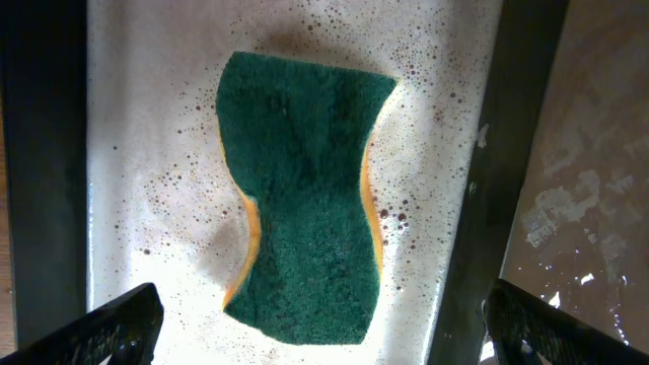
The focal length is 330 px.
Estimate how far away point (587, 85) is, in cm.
15.4
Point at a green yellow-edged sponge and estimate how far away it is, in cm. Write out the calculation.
Location: (303, 198)
Edge pixels: (286, 342), (308, 63)
Apparent size = sqrt((308 - 286)^2 + (342 - 63)^2) = 280 px
Actual size: about 11.1 cm
Depth = focal length * actual size / apparent size = 330 * 11.1 / 280 = 13.1 cm
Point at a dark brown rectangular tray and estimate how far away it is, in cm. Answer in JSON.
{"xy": [587, 203], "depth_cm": 16.4}
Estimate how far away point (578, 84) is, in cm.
15.3
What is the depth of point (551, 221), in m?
0.166
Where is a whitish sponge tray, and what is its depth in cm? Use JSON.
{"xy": [152, 152], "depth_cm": 15.1}
